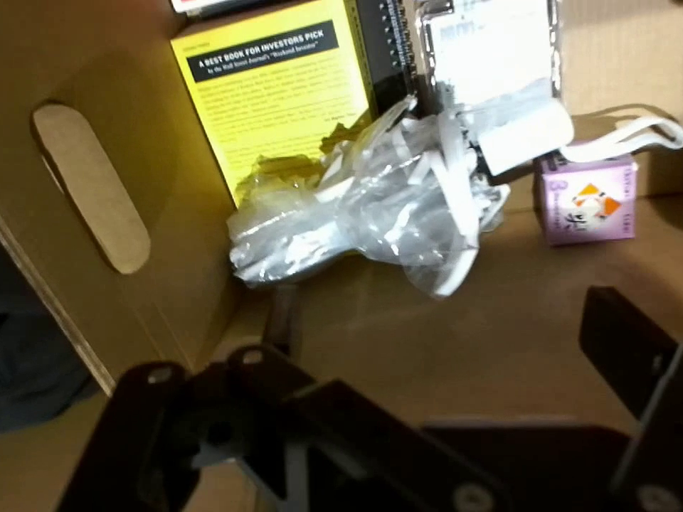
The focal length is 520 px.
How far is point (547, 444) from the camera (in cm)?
9.2
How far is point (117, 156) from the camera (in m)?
0.333
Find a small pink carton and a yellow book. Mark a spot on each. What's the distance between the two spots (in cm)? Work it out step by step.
Small pink carton: at (589, 189), depth ~ 38.8 cm
Yellow book: at (273, 61), depth ~ 40.0 cm
Difference across the image ~ 25.7 cm
Depth difference = 40.0 - 38.8 = 1.2 cm
Total distance = sqrt(difference across the image**2 + depth difference**2) = sqrt(25.7**2 + 1.2**2) = 25.7 cm
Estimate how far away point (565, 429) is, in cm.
9.7
